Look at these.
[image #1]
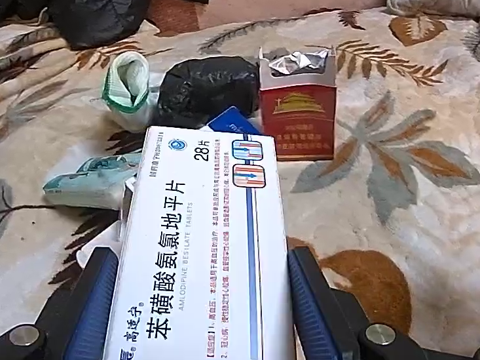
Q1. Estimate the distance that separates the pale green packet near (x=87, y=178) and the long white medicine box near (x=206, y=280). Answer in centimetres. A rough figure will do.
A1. 16

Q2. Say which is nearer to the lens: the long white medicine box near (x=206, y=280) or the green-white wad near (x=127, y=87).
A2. long white medicine box

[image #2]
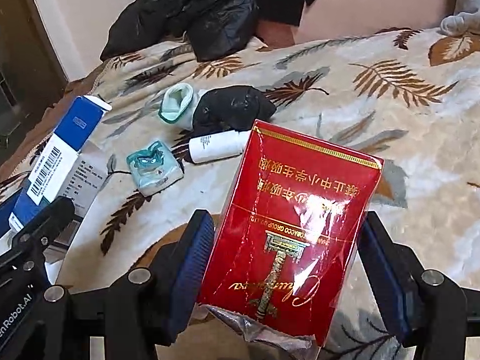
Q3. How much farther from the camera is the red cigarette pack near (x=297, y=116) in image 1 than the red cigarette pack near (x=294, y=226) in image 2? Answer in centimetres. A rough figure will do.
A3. 18

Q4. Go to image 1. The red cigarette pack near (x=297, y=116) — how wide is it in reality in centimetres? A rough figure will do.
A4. 5

